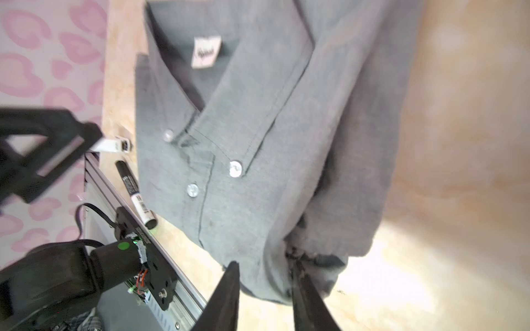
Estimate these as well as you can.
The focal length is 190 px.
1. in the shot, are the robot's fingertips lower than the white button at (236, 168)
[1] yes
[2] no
1
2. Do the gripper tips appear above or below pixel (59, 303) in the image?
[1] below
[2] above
2
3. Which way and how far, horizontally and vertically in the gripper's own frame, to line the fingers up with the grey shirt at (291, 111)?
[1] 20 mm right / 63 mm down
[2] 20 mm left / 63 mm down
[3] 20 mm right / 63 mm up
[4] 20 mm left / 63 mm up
3
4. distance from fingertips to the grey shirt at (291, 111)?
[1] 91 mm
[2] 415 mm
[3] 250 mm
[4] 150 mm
1
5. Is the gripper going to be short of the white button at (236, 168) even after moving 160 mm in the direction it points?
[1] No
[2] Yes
1
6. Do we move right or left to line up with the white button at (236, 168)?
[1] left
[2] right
1
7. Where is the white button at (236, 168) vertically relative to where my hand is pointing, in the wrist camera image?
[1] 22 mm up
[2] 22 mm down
1
